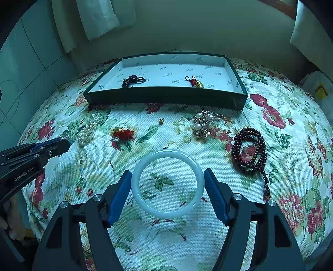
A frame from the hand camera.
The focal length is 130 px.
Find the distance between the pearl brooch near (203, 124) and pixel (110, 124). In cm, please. about 15.4 centimeters
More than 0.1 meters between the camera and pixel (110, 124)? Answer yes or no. yes
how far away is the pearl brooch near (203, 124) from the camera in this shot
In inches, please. about 6.7 inches
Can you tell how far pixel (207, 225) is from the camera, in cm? about 10.8 centimeters
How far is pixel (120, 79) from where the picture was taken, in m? about 0.309 meters
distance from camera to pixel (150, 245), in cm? about 10.0 centimeters
